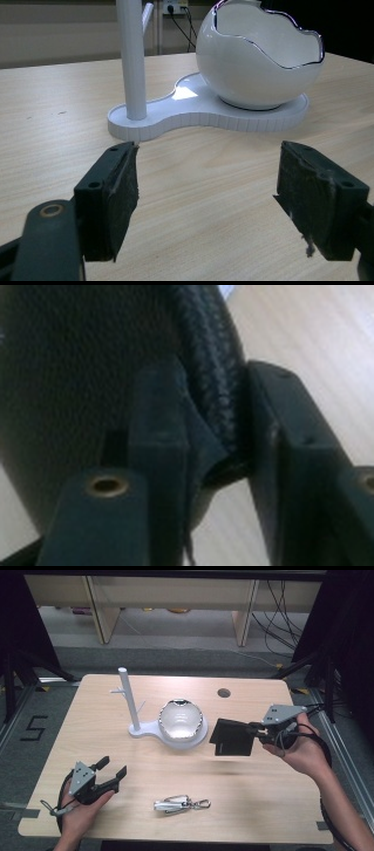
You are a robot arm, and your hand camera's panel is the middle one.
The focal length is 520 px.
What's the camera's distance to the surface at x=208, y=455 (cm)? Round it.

10

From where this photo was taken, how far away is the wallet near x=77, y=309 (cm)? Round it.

14

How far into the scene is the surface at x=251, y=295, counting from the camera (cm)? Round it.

35

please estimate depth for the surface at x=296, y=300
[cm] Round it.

36

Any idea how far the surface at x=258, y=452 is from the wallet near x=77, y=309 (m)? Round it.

0.08

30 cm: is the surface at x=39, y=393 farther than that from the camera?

no

